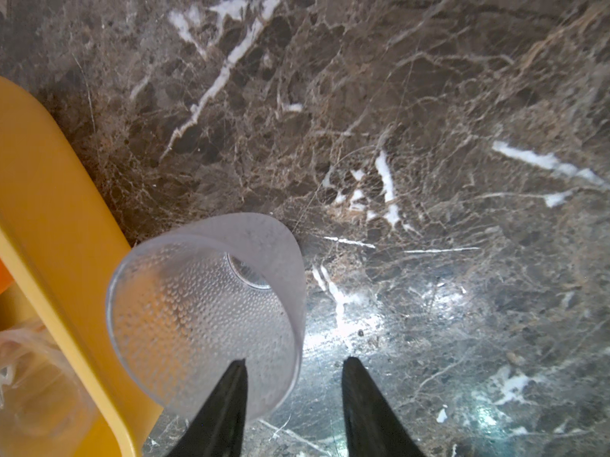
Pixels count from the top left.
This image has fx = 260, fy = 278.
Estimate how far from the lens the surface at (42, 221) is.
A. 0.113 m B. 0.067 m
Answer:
A
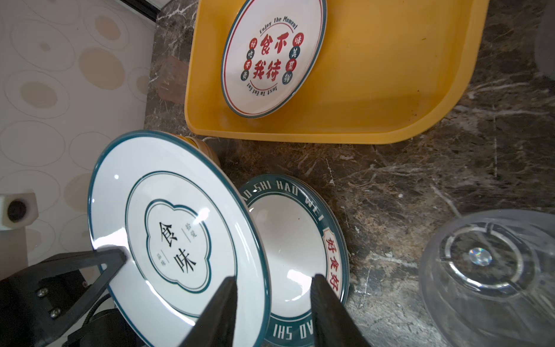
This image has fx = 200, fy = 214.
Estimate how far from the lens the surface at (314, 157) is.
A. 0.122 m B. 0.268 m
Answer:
B
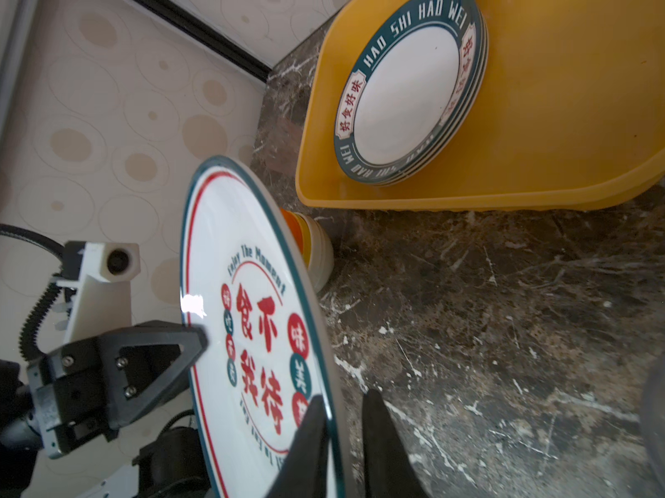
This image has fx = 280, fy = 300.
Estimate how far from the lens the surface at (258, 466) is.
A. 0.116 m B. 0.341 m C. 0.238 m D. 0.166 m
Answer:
D
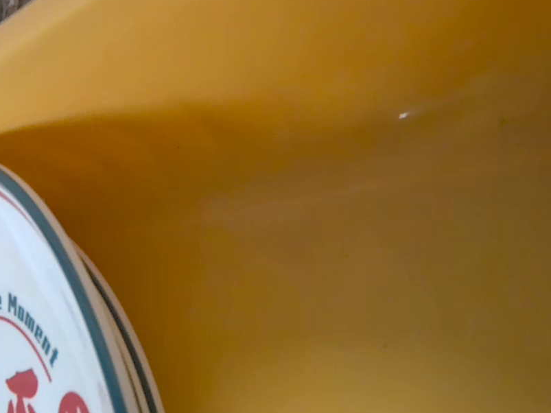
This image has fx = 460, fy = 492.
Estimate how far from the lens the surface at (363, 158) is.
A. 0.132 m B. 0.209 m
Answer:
A
